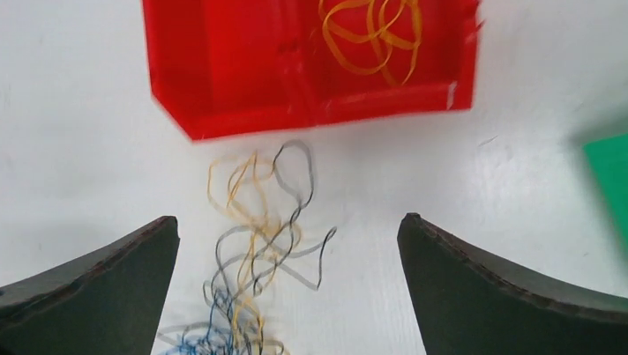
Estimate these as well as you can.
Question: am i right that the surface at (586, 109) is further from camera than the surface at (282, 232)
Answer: No

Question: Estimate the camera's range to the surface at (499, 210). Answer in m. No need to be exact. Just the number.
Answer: 0.32

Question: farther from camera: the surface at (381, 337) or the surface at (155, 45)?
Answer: surface at (381, 337)

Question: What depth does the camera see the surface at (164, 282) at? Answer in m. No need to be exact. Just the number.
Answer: 0.13

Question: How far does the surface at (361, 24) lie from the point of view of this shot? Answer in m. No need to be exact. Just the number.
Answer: 0.33

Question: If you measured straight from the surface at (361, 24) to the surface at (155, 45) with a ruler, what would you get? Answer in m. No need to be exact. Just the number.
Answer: 0.17

